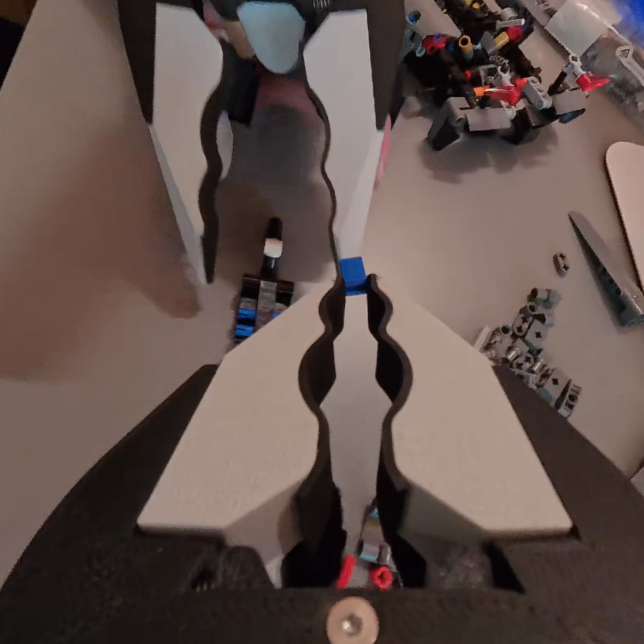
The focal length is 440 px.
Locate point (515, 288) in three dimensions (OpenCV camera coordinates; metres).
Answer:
(0.119, -0.021, 0.258)

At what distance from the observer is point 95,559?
6.2 centimetres

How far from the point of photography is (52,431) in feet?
0.60

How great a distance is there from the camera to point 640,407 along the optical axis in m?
0.24

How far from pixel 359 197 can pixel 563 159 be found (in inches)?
9.00

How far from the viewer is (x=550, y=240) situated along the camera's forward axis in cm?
28.0

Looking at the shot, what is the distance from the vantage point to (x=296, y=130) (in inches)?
10.52

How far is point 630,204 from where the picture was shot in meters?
0.31

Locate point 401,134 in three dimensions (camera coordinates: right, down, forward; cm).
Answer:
(5.4, -12.4, 28.5)

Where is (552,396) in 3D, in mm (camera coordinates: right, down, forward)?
(125, 39, 226)

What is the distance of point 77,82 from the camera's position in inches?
9.65

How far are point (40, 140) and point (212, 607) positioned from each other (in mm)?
247

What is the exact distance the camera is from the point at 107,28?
0.26 meters

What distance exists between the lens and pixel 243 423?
0.08 m
